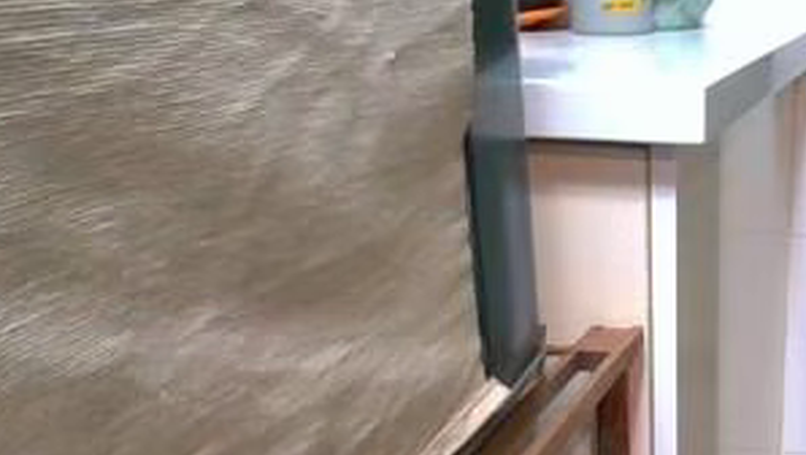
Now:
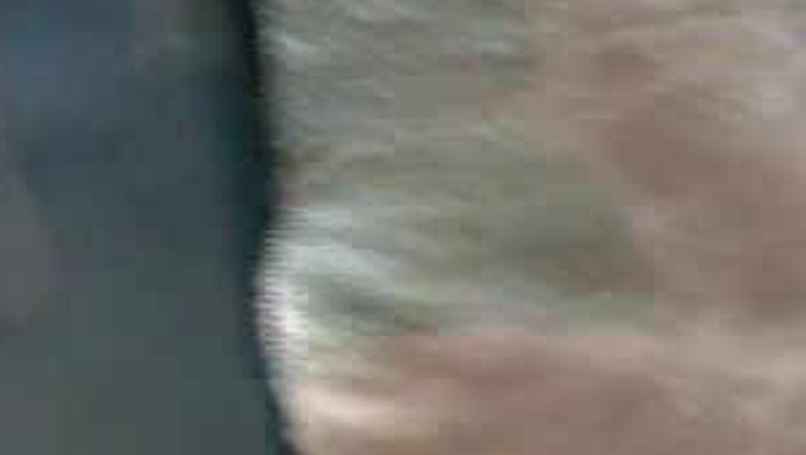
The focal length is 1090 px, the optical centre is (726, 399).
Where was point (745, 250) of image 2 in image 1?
[234, 246]
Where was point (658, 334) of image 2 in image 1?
[124, 330]
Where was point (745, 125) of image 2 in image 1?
[210, 126]
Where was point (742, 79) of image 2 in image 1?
[197, 81]
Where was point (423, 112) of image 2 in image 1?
out of view
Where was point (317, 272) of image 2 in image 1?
out of view
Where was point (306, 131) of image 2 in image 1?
out of view
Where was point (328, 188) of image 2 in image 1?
out of view
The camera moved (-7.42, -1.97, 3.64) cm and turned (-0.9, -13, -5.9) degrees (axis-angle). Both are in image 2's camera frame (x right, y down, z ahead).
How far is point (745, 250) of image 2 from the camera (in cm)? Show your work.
Match in image 1: (234, 246)
Lens distortion: small
Without the rotation = (234, 246) rotated by (0.9, 13, 5.9) degrees = (525, 205)
Parallax in x = 525 - 745 = -220 px
Pixels from centre = 525 - 726 = -201 px
Depth = (focal length * move right - pixels from centre * move ahead) / parallax = (1090 * (-7.42) - (-201) * 3.64) / (-220) = (-8087.8 - (-731.64)) / (-220) = -7356.16 / (-220) = 33.4 cm
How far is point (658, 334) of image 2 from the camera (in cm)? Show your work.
Match in image 1: (124, 330)
Lens distortion: small
Without the rotation = (124, 330) rotated by (0.9, 13, 5.9) degrees = (424, 276)
Parallax in x = 424 - 658 = -234 px
Pixels from centre = 424 - 726 = -302 px
Depth = (focal length * move right - pixels from centre * move ahead) / parallax = (1090 * (-7.42) - (-302) * 3.64) / (-234) = (-8087.8 - (-1099.28)) / (-234) = -6988.52 / (-234) = 29.9 cm
